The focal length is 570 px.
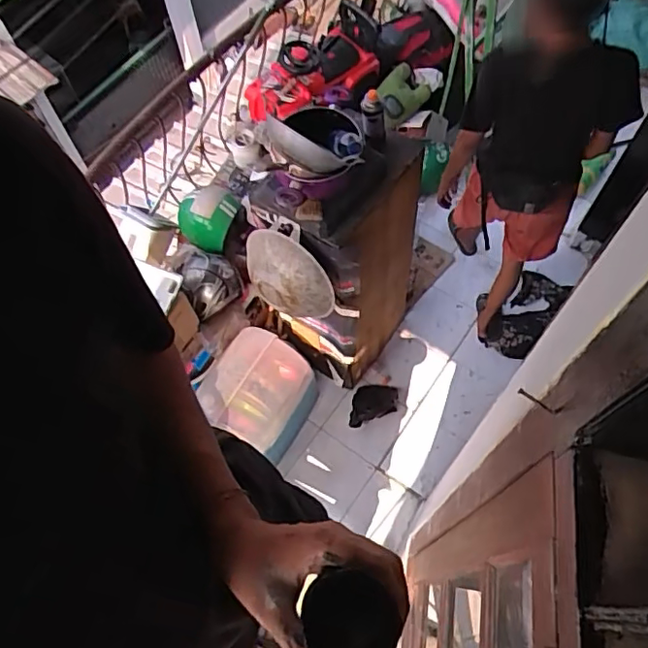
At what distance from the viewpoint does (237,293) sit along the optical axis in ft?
7.50

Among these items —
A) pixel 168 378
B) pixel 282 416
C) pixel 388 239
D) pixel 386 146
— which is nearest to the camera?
pixel 168 378

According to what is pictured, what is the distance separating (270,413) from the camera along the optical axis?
219.5cm

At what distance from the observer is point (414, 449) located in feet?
8.43

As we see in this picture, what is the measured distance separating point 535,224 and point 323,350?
3.114 ft

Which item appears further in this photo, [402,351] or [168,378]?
[402,351]

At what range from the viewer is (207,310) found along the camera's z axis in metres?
2.24

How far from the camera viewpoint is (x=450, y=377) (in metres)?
2.73

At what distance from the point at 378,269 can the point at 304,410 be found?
2.761ft

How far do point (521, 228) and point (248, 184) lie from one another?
113.7 cm

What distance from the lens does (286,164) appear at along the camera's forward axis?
145.6cm

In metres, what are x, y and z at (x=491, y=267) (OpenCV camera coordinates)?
(0.838, -0.284, 2.863)

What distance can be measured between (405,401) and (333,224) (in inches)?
48.68

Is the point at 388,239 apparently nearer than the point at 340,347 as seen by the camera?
Yes

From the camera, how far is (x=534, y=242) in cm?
220.0

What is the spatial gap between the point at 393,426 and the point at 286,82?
62.17 inches

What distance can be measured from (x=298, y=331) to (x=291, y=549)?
197.0 centimetres

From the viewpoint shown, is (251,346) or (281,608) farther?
(251,346)

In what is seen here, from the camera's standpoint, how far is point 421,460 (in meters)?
2.56

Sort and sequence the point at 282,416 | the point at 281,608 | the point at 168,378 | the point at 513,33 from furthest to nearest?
the point at 513,33
the point at 282,416
the point at 168,378
the point at 281,608

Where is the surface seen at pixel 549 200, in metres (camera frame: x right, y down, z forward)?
(0.782, -0.429, 1.981)

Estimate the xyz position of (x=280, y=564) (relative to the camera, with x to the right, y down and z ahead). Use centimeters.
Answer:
(-3.0, 16.6, 39.6)

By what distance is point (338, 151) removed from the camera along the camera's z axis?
1513mm
